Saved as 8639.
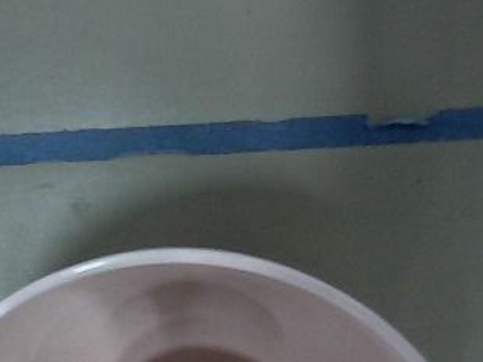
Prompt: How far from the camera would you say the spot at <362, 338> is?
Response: approximately 18.1 cm

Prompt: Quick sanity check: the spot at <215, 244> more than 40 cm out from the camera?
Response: nope

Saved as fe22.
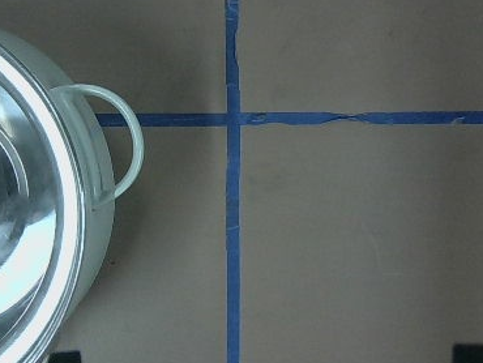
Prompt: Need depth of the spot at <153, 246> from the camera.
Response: approximately 46.5 cm

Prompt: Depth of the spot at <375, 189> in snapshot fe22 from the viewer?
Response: approximately 47.7 cm

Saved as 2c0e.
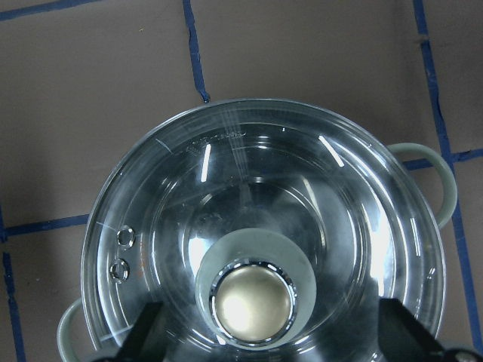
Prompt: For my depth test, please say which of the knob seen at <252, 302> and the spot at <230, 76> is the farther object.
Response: the spot at <230, 76>

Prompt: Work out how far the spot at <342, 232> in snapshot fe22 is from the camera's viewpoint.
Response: approximately 47.7 cm

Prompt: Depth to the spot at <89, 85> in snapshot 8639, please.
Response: approximately 22.9 cm

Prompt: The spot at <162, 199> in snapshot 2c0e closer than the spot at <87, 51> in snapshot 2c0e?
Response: yep

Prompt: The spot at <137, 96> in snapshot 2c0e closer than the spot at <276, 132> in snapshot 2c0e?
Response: nope

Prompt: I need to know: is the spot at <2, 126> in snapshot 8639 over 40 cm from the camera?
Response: nope

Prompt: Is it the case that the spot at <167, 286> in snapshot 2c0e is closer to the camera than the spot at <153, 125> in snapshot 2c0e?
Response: yep

